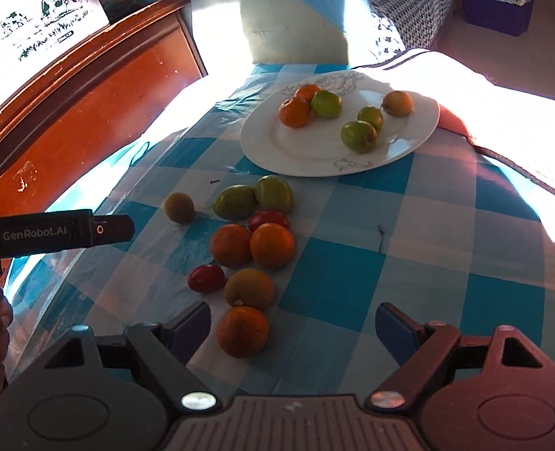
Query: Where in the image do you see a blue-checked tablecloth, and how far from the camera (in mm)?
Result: (x=447, y=269), 183 mm
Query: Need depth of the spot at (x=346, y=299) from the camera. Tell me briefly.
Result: It's 191 mm away.
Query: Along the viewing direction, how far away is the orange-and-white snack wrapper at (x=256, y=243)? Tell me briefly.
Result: I can't find the orange-and-white snack wrapper in this picture.
